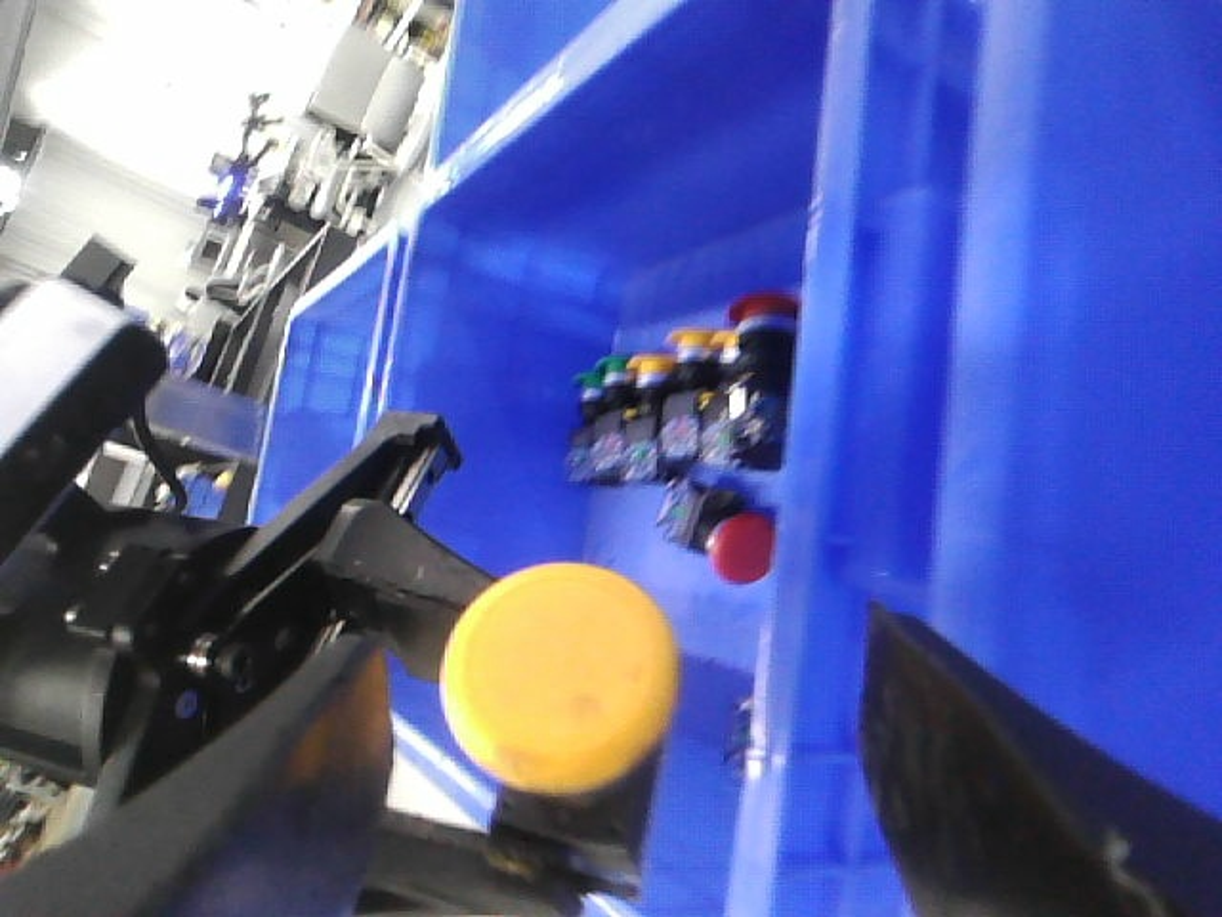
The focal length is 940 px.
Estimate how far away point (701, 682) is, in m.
0.508
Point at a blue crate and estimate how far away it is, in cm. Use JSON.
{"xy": [982, 182], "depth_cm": 20.3}
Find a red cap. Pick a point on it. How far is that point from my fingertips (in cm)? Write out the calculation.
Where the fingertips would meet: pixel (629, 694), depth ~ 11.7 cm
Red cap: pixel (739, 543), depth ~ 47.5 cm
Forward = object depth - fingertip depth = 47.5 - 11.7 = 35.8 cm
Right of the fingertips ~ 6.5 cm
Down from the fingertips ~ 2.2 cm
Straight-line distance = sqrt(forward**2 + right**2 + down**2) = sqrt(35.8**2 + 6.5**2 + 2.2**2) = 36.5 cm
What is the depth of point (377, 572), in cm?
20.4
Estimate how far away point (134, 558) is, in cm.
19.3
